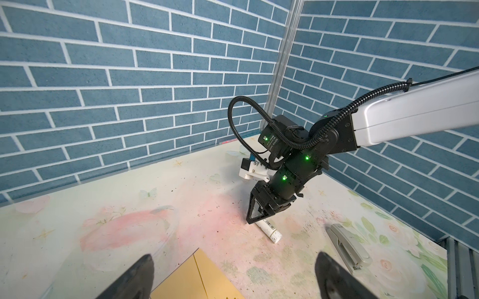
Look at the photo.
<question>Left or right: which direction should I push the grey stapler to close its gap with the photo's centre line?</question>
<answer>left</answer>
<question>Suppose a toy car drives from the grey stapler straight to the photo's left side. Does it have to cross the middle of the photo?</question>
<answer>yes</answer>
